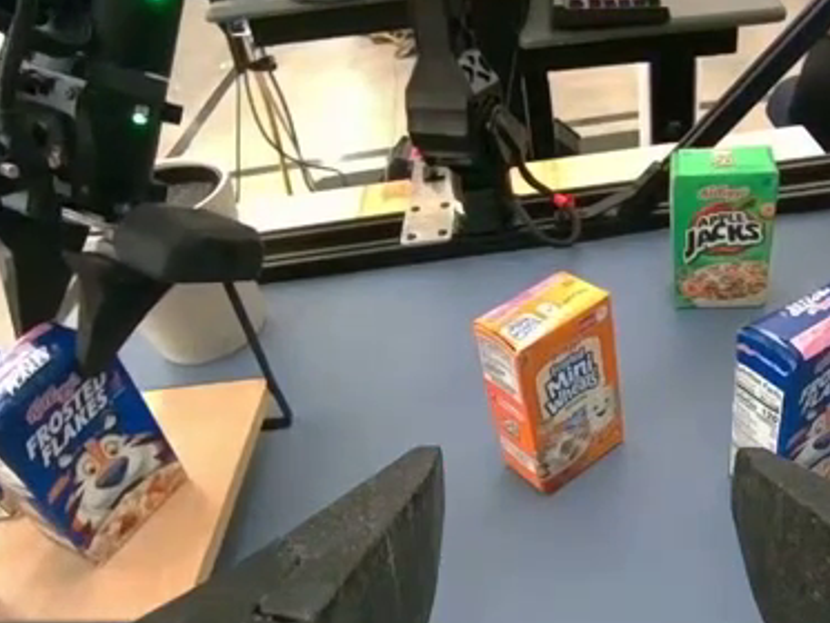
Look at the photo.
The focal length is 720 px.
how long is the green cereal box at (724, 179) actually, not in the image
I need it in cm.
12.2 cm
